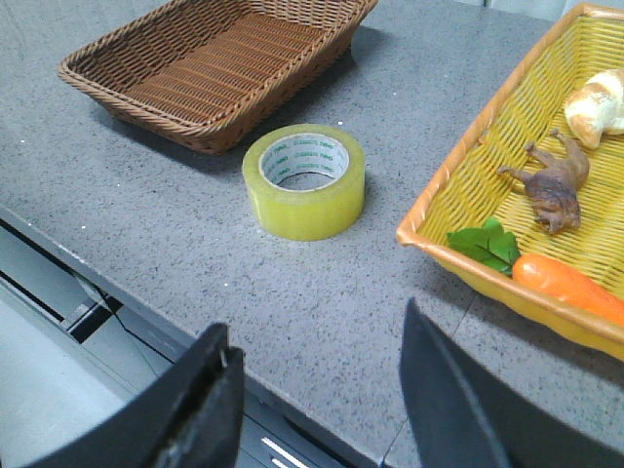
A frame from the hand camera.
**Question:** Is the yellow tape roll less than 0.05 m wide?
**Answer:** No.

**Question:** Along the camera's axes, how far is it from the small brown toy animal at (551, 187) to the green leaf at (490, 246) in each of left/right, up/down and forward/back? Answer in metres.
**Answer:** 0.067 m left; 0.046 m down; 0.047 m back.

**Question:** The yellow tape roll is where the green leaf has to end up. Which way does it move, left or right?
**Answer:** Left.

